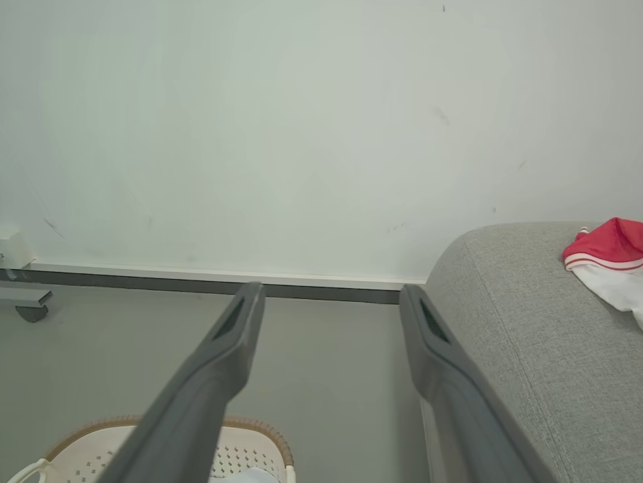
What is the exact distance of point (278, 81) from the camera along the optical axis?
0.64 m

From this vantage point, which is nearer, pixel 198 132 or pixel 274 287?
pixel 198 132

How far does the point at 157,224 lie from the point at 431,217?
24.34 inches

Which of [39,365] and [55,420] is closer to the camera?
[55,420]

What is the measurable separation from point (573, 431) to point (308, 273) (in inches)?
25.90

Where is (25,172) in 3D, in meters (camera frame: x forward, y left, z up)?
(0.811, 0.676, 0.158)

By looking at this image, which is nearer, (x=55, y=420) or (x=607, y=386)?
(x=607, y=386)

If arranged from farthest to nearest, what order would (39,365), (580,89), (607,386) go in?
(39,365) → (580,89) → (607,386)

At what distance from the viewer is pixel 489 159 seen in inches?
25.57

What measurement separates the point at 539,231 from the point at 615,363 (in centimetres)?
21.2

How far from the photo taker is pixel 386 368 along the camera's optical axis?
66.6 cm

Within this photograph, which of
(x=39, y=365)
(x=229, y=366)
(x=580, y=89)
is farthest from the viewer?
(x=39, y=365)

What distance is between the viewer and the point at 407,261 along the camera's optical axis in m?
0.78

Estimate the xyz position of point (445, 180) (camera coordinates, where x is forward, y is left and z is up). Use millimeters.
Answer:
(680, -241, 120)

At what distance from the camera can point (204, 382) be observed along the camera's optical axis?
0.07 m

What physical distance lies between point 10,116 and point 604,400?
1070 millimetres

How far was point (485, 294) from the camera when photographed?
1.149ft

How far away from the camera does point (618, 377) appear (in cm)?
22.2

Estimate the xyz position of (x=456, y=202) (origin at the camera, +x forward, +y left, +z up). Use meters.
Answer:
(0.697, -0.272, 0.080)

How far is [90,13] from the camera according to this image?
25.02 inches

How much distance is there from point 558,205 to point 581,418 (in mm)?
575

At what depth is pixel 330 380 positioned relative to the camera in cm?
64.7

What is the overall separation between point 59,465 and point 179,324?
1.382ft
